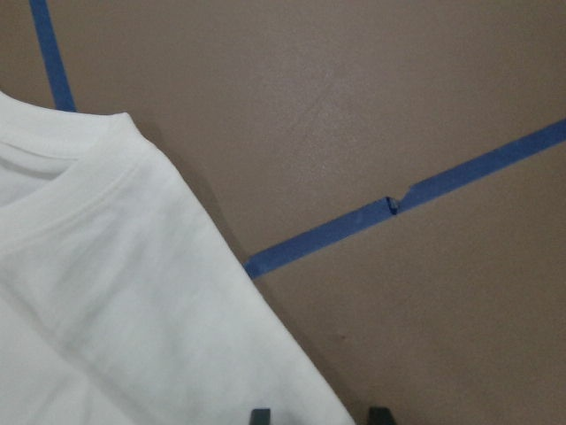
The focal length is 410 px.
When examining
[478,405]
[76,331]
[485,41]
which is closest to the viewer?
[478,405]

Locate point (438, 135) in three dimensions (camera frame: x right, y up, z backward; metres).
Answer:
(0.074, 0.037, -0.197)

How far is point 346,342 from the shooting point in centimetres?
16.1

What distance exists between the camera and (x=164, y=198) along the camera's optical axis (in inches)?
7.47

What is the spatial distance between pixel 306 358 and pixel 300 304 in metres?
0.02

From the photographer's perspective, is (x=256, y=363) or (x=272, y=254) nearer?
(x=256, y=363)

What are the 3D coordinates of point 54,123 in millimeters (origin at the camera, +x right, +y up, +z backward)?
(-121, 46, -216)

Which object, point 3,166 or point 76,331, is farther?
point 3,166

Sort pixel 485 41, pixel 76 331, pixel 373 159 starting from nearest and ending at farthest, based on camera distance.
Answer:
pixel 76 331 < pixel 373 159 < pixel 485 41

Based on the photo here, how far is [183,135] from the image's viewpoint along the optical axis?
0.682 feet

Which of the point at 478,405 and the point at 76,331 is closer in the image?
the point at 478,405

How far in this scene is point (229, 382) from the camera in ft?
0.51

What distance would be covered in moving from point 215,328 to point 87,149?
0.11 metres

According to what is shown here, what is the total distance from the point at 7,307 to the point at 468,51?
25.4cm

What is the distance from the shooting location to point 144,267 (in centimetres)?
17.7

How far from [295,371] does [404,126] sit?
12.5 centimetres

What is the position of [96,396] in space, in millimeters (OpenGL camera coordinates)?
(-73, -72, -159)

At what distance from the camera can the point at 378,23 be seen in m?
0.23

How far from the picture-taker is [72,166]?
20.2 cm

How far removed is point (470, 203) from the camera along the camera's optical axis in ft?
0.60

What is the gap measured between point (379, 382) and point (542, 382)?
60 mm

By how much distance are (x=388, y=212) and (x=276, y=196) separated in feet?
0.17

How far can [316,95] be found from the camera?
212 millimetres
